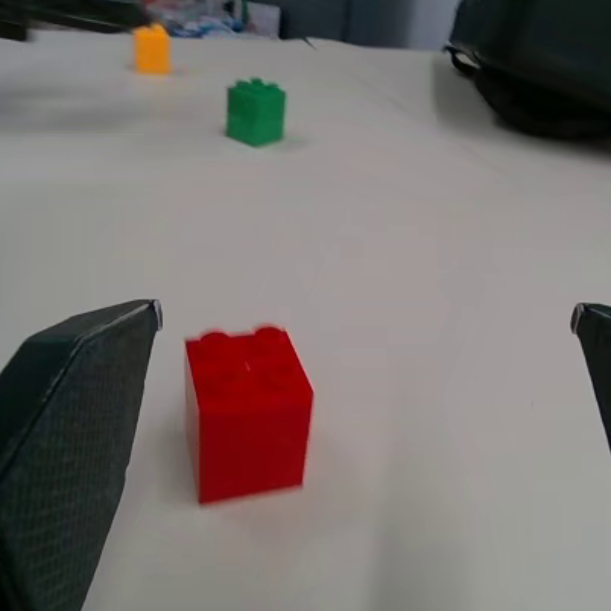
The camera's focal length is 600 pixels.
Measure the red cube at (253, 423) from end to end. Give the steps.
True size ≈ 4.6 cm
Endpoints: (246, 333), (259, 495)
Size in the image = √((259 - 246)² + (495 - 333)²) = 163 px
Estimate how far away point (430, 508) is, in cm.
17.7
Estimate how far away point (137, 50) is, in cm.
51.1
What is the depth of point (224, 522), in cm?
16.8
